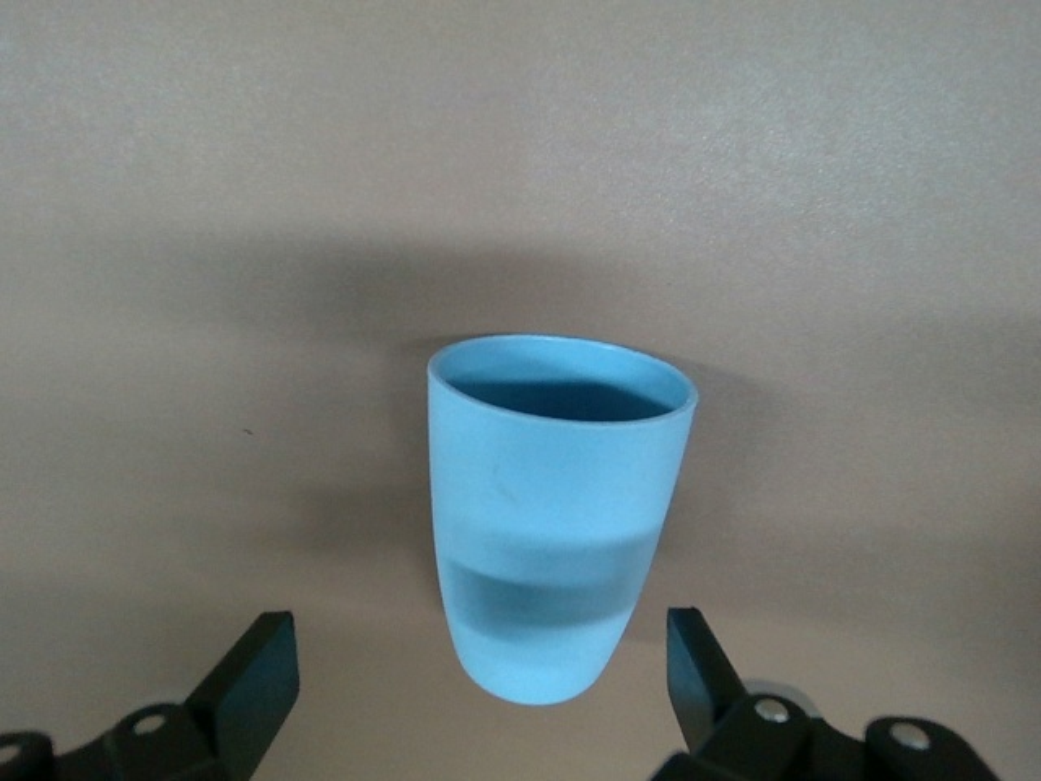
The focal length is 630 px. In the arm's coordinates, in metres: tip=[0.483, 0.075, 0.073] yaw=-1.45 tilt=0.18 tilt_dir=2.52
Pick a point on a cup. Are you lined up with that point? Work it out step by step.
Cup: at (558, 431)
Where the gripper would land: (495, 580)
Offset right in the picture ≈ 0.019 m
Offset up in the picture ≈ 0.048 m
Picture right, in the arm's axes = (cos(yaw), sin(yaw)) = (cos(-1.45), sin(-1.45)) = (0.121, -0.993)
Picture up, in the arm's axes = (-sin(yaw), cos(yaw)) = (0.993, 0.121)
Move = offset right · picture right + offset up · picture up = 0.019 · (0.121, -0.993) + 0.048 · (0.993, 0.121) = (0.050, -0.013) m
Goal = tip + move = (0.483, 0.075) + (0.050, -0.013) = (0.533, 0.062) m
Distance to move = √(0.050² + (-0.013)²) = 0.052 m
Lined up (within 0.02 m)? 0.052 ≥ 0.02, so no
